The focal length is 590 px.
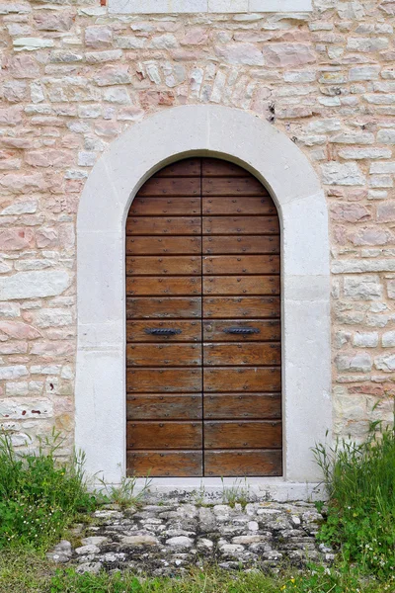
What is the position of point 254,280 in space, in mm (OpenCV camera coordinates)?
(388, -111, 4000)

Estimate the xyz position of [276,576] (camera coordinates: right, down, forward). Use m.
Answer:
(0.38, 1.34, 2.79)

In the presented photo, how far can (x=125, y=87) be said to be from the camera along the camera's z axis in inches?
153

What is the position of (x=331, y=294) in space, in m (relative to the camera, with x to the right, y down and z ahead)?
(0.87, -0.02, 3.82)

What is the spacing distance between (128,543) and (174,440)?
0.89 meters

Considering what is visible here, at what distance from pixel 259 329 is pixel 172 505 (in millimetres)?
1270

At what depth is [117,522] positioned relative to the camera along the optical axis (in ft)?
11.3

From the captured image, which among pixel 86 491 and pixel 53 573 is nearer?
pixel 53 573

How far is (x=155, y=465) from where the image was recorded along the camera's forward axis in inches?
155

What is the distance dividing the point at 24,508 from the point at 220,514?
45.4 inches

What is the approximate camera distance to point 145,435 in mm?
3967

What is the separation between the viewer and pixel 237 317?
3992 millimetres

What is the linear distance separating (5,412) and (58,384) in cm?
39

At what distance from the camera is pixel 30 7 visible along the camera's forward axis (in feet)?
12.8

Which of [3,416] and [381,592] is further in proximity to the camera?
[3,416]

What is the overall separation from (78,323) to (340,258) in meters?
1.76

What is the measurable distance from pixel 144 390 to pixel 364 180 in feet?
6.66

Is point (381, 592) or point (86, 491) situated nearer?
point (381, 592)

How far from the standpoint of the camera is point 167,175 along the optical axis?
13.3 ft

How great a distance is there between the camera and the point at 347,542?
313 cm

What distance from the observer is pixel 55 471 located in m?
3.63
